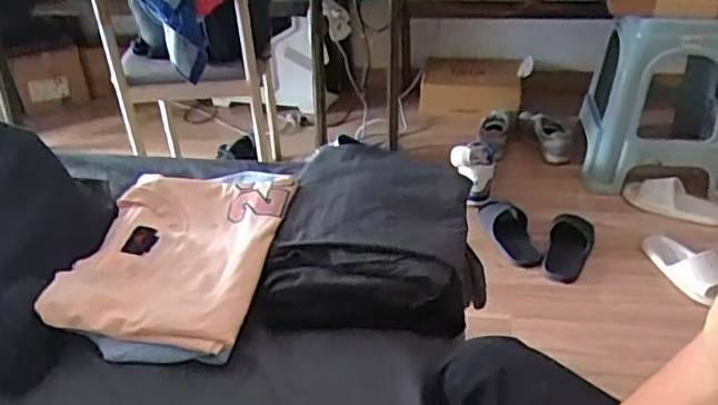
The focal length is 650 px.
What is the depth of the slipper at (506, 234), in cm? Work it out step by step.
Edges: (488, 201), (539, 265)
Physical size across the view ≈ 20.3 cm
Size in pixels = √((539 - 488)² + (265 - 201)²) = 82 px
Depth = focal length · physical size / size in pixels = 650 · 20.3 / 82 = 160.9 cm
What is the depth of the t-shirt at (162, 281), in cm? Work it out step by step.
Edges: (35, 308), (295, 184)
Physical size across the view ≈ 40.4 cm
Size in pixels = √((295 - 35)² + (308 - 184)²) = 288 px
Depth = focal length · physical size / size in pixels = 650 · 40.4 / 288 = 91.2 cm
